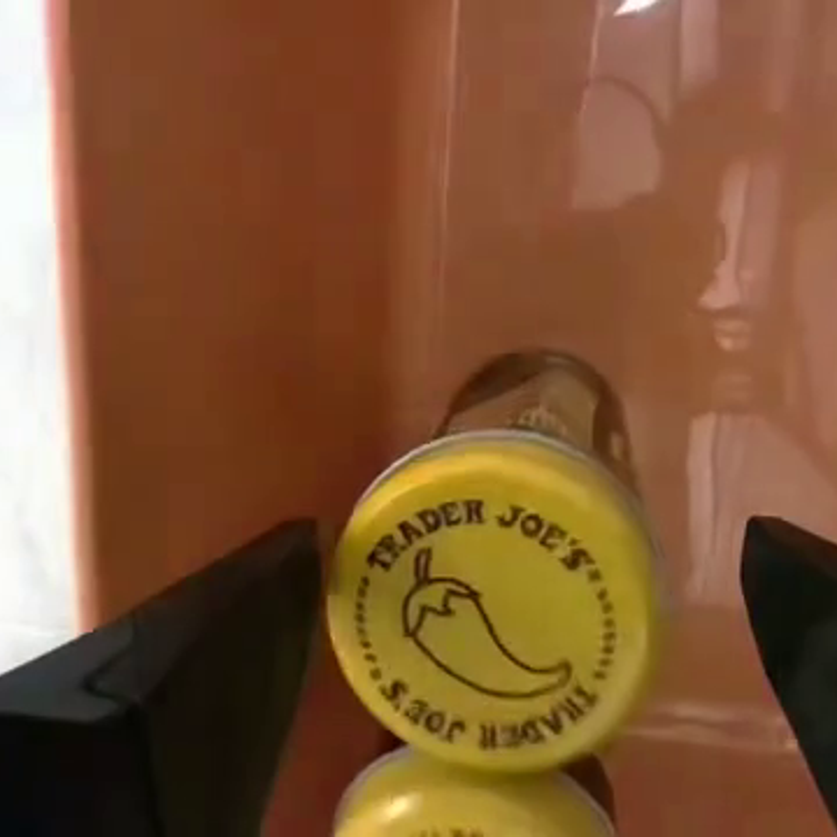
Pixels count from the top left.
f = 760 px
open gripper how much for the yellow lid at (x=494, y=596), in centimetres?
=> 4.3 cm
